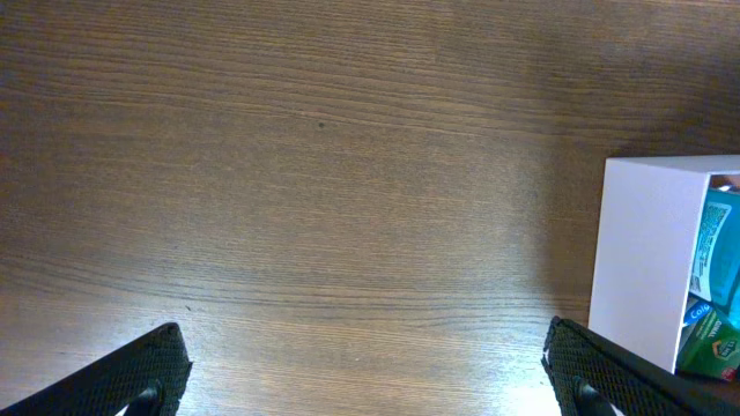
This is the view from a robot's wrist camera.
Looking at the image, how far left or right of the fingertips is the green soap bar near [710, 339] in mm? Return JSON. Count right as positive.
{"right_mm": 271}
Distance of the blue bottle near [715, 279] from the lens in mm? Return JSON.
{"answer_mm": 212}
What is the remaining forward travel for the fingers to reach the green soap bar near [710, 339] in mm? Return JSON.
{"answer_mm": 151}
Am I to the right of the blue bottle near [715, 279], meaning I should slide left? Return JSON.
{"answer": false}
